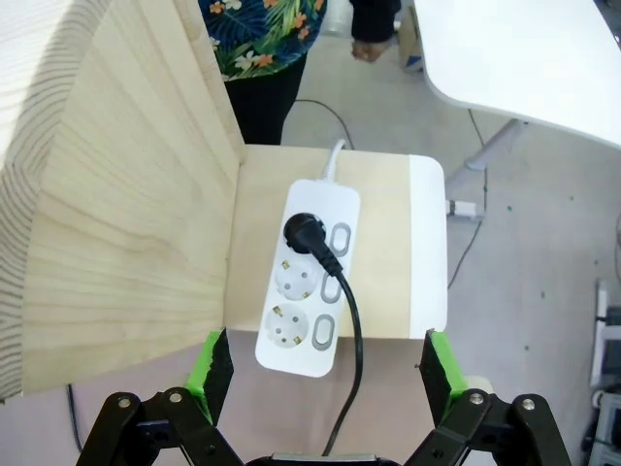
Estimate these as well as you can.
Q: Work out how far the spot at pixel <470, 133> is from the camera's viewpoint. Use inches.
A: Roughly 56.5 inches.
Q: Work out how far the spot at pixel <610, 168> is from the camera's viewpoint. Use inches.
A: Roughly 57.5 inches.
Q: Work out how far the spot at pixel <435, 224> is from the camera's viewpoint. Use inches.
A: Roughly 14.2 inches.
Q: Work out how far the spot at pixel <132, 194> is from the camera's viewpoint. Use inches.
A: Roughly 5.5 inches.
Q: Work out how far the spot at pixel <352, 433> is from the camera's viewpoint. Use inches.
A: Roughly 14.4 inches.
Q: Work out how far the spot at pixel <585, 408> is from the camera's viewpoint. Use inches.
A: Roughly 47.0 inches.
